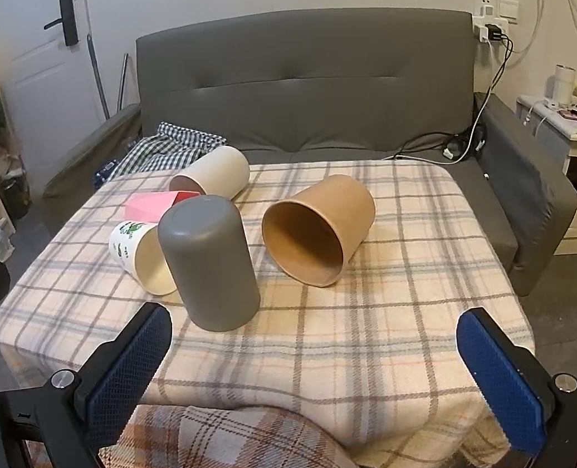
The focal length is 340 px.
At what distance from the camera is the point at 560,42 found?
79.9cm

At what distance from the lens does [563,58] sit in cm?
83.0

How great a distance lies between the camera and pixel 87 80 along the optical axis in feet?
4.134

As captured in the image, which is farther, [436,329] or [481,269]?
[481,269]

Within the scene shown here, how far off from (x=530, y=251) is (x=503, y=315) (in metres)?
0.494

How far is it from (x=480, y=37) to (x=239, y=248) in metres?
1.053

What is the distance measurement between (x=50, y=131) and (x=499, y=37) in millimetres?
2073

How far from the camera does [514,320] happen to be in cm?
25.1

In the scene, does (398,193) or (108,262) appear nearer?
(108,262)

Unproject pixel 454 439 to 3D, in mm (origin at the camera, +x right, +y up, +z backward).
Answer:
(129, -170, -217)

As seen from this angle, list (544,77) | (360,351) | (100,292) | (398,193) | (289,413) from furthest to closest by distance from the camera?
(544,77) → (398,193) → (100,292) → (360,351) → (289,413)

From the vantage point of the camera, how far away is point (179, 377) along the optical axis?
0.825ft

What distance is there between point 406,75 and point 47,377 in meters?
1.095

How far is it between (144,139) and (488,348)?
3.783 ft

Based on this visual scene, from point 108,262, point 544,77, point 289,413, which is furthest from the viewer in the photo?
point 544,77

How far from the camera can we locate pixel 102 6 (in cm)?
103.9

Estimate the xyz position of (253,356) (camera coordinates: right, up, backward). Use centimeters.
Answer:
(-3.0, -10.1, -26.9)

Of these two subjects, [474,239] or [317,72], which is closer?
[474,239]

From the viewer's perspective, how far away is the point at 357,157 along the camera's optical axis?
0.998 metres

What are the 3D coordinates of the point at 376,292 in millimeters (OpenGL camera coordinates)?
(82, -55, -310)

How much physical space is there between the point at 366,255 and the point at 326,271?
5.0cm

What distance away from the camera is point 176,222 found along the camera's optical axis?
0.254m

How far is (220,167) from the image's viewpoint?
42.8cm
